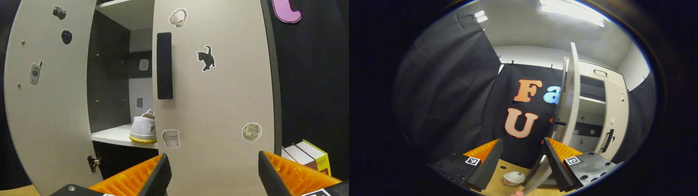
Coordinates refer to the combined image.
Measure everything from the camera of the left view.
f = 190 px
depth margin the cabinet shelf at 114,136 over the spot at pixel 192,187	135 mm
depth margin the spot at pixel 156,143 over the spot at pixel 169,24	99 mm
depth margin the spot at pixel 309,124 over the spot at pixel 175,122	282 mm
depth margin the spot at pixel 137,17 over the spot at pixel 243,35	265 mm
